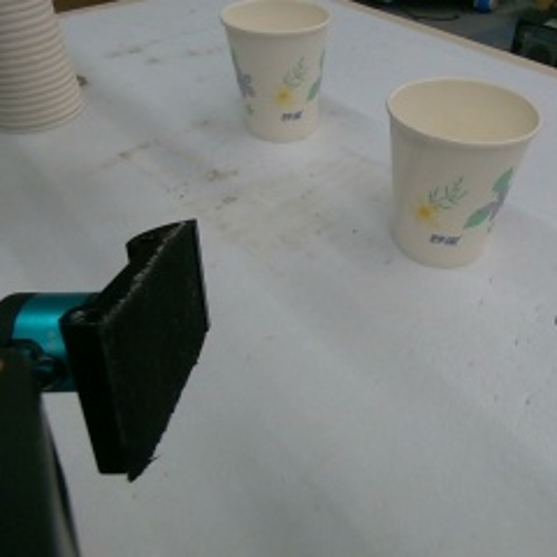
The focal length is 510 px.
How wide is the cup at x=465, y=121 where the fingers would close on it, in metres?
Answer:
around 0.059 m
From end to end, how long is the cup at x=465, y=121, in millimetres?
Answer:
around 96 mm
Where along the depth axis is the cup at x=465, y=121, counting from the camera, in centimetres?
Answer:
around 27.0 cm
